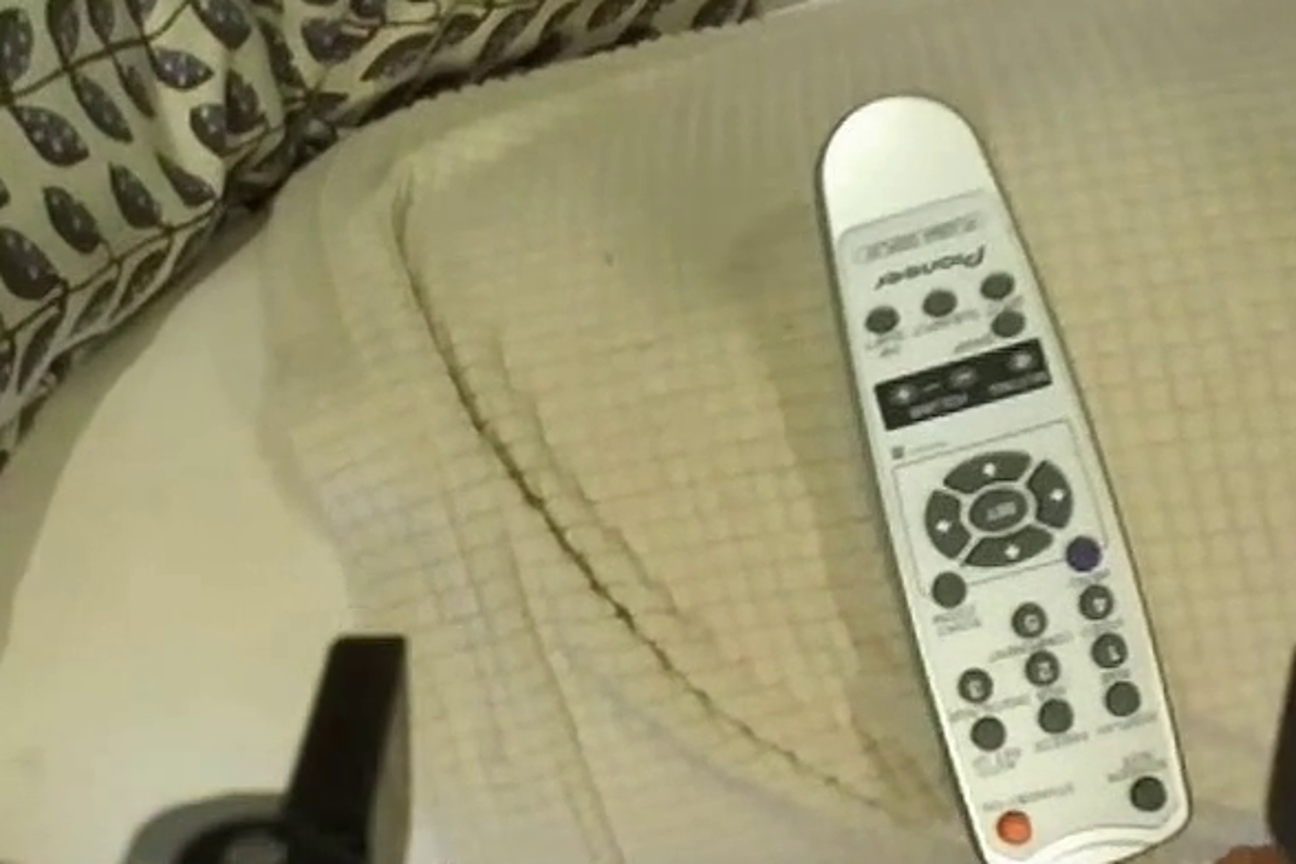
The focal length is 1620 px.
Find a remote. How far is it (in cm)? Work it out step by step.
Pixel: (1021, 591)
Endpoints: (882, 510), (1100, 455)
Size in pixels = √((1100 - 882)² + (510 - 455)²) = 225 px
Physical size ≈ 4.5 cm
Distance from the camera = focal length × physical size / size in pixels = 1620 × 4.5 / 225 = 32.4 cm
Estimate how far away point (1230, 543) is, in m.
0.346
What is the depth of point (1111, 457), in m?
0.347
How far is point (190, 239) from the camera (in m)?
0.414
